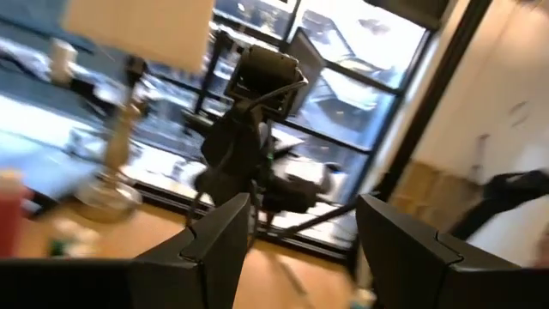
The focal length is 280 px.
Question: Next: point (x=200, y=244) or point (x=85, y=113), which is closer to the camera? Reply in plain English.
Answer: Should be point (x=200, y=244).

Question: Not the pixel distance, the real one: how far is point (x=370, y=81) from point (x=485, y=63), in centimeters? Reply in plain English.
Answer: 124 centimetres or so.

Question: Please determine how far apart point (x=32, y=75) and point (x=353, y=166) are. Measure in centimeters. Reply in plain English.
Answer: Roughly 347 centimetres in a straight line.

